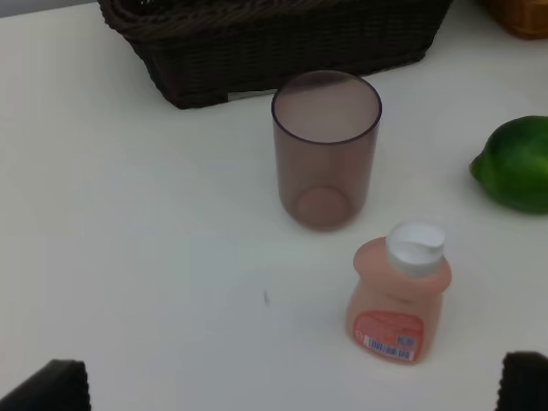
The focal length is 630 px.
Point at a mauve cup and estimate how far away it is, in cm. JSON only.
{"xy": [325, 147], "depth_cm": 37.2}
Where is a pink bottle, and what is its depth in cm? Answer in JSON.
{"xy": [401, 297], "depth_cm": 33.0}
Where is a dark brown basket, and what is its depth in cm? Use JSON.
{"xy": [281, 34], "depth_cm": 48.8}
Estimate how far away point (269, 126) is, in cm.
53.2
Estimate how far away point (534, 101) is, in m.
0.541
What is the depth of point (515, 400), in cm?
11.4
